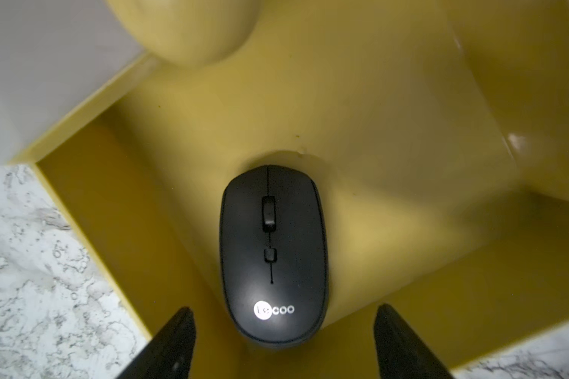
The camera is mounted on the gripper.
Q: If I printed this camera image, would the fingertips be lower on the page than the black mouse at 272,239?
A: Yes.
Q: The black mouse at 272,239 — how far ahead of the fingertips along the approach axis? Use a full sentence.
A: Moving straight along its axis, the tool tip reaches the level of the black mouse at 272,239 after 0.043 m.
